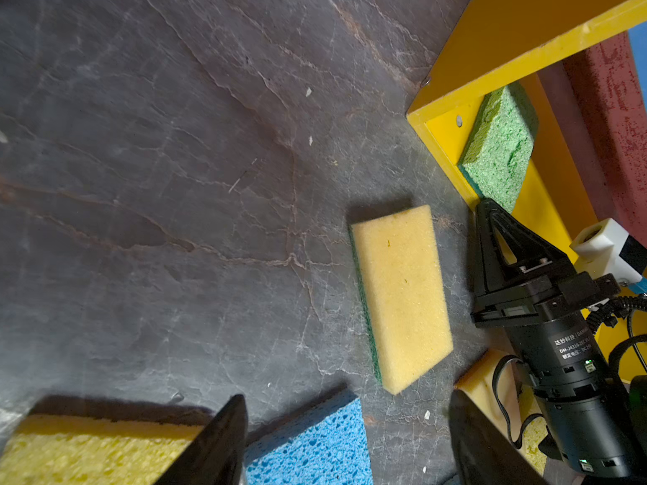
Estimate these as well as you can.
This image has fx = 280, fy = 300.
1. Which would a lidar pulse from the camera bounce back from sooner: the blue sponge at pixel (310, 460) or the green sponge at pixel (498, 150)?
1: the blue sponge 2: the green sponge
1
2. If I want to set a napkin beside the blue sponge at pixel (310, 460) on the side away from the green sponge at pixel (498, 150), which side of the blue sponge at pixel (310, 460) is that in the image, right or left?
1: left 2: right
1
3. To stretch a string straight from the camera to one object, which needs the shorter string, the blue sponge at pixel (310, 460) or the green sponge at pixel (498, 150)?
1: the green sponge 2: the blue sponge
2
4. In this frame rotated by 180 degrees, is the green sponge at pixel (498, 150) to the left or right of the blue sponge at pixel (310, 460)?
1: right 2: left
2
